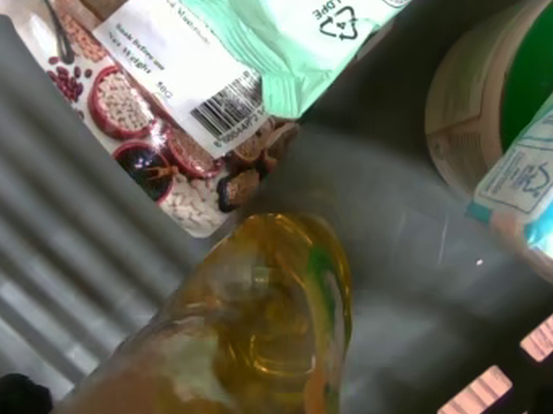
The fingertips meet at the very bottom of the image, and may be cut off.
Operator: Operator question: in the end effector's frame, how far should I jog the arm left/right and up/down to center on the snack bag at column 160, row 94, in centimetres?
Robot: left: 3.2 / up: 4.0
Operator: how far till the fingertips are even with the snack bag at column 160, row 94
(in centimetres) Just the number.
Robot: 7.2
